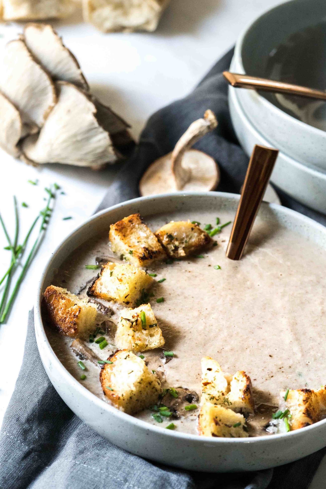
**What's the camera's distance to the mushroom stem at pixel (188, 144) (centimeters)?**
53.2 cm

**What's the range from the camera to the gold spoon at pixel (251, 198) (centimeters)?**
46.5 cm

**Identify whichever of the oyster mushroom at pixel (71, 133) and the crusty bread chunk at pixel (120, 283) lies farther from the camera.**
the oyster mushroom

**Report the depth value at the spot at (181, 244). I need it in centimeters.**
45.7 cm

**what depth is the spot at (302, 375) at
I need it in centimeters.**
40.9 cm

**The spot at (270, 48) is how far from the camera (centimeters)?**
61.2 cm

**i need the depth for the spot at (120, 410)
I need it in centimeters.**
38.2 cm

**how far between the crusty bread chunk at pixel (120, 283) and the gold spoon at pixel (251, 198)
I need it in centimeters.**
9.6 cm

